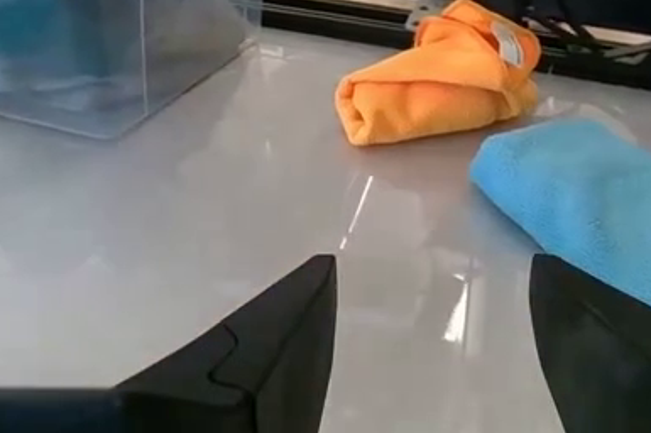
If the image were mirrored left to right before planning, on which side, left or right, would the orange towel at (455,87) appear?
left
Suppose the orange towel at (455,87) gets nudged to the right in the picture; would it end up more centred?
no
